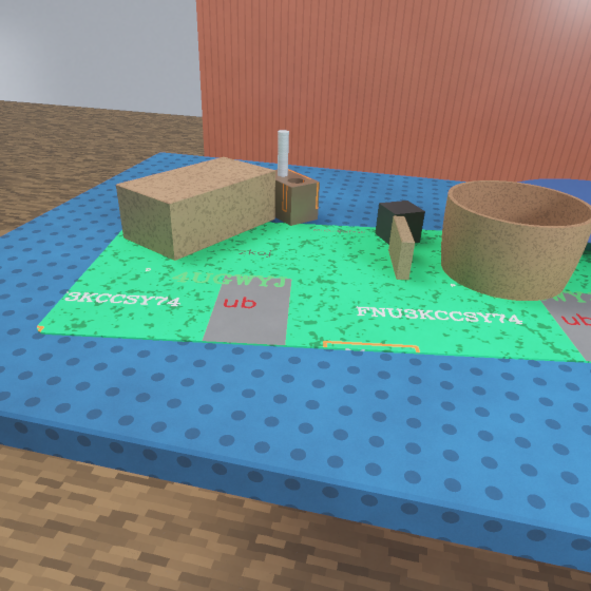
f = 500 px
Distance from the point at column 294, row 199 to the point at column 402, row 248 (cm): 15.0
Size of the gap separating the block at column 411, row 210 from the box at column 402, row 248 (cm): 1.2
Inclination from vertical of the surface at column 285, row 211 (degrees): 0
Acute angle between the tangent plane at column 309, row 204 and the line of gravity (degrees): 0
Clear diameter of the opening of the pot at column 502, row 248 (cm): 11.1
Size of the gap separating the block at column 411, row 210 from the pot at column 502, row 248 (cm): 2.8
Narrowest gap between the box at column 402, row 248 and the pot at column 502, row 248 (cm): 3.0
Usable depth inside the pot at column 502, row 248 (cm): 6.0
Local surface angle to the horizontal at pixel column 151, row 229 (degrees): 90
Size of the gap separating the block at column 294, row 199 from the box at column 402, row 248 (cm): 10.3
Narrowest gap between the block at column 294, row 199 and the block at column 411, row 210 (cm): 6.9
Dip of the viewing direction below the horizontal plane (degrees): 30
